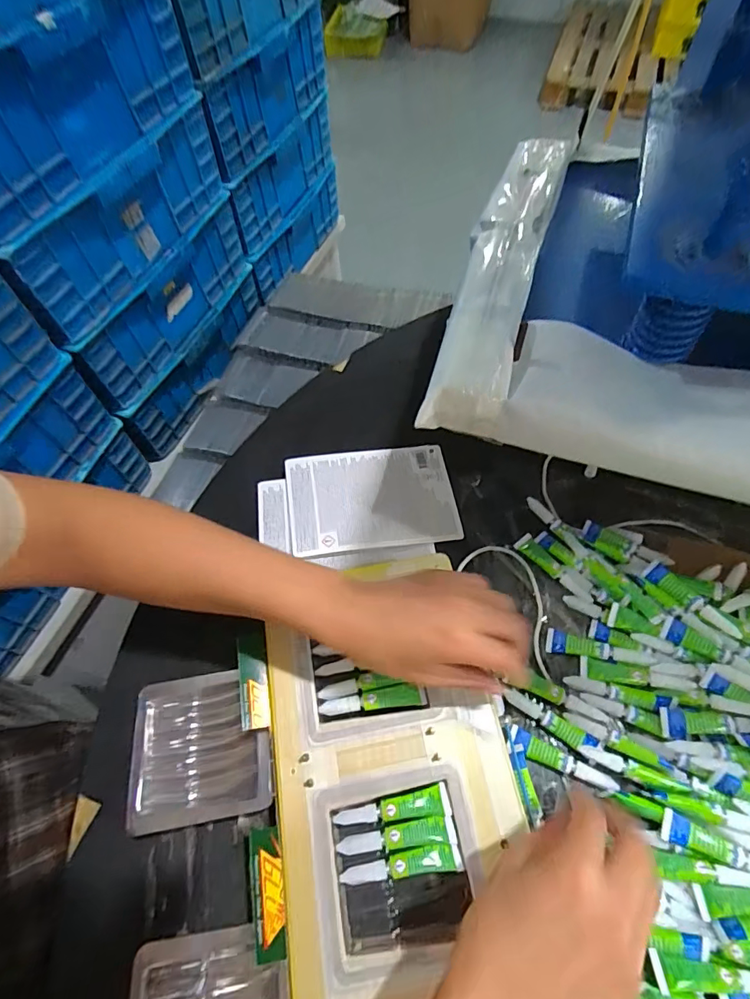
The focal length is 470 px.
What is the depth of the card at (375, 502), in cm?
48.4
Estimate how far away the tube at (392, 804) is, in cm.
33.5
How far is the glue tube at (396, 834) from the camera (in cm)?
32.8
